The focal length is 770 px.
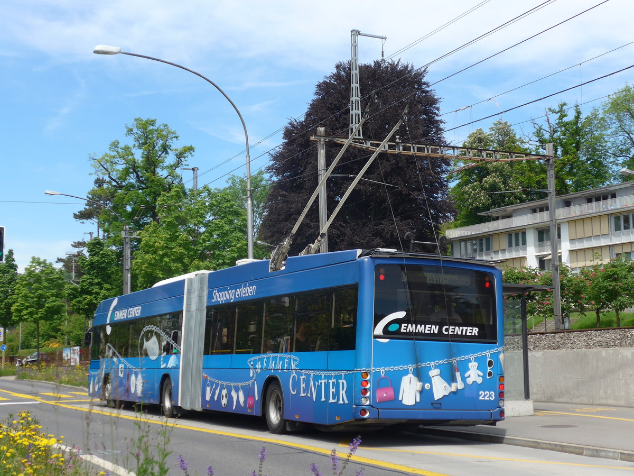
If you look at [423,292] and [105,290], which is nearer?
[423,292]

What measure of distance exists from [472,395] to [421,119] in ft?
87.5

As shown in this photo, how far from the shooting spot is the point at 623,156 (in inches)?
2724

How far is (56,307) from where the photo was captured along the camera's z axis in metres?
50.0

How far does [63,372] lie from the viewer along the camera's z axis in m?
7.58

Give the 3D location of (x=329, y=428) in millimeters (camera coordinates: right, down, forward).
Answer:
(199, 3044, 12383)

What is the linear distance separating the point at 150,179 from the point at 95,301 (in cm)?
1339

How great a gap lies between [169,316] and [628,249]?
4769 centimetres

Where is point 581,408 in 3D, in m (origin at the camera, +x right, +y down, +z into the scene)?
(6.55, 4.21, 19.09)

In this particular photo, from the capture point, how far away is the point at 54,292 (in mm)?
49969

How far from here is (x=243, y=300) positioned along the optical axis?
1566cm

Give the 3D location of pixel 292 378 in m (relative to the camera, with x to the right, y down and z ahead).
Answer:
(-0.41, 2.41, 13.20)

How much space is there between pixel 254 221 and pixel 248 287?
196 feet

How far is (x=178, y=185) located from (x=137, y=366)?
27222mm

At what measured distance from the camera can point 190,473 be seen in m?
8.76

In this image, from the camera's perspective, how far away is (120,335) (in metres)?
22.4

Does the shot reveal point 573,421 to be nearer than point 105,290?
Yes

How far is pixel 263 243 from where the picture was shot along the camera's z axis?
37062 mm

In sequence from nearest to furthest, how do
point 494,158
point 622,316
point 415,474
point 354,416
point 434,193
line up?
point 415,474 → point 354,416 → point 494,158 → point 434,193 → point 622,316

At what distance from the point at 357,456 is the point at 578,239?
56.1 meters

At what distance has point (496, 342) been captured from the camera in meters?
12.5

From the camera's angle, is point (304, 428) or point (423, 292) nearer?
point (423, 292)

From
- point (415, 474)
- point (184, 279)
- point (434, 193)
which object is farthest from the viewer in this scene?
point (434, 193)
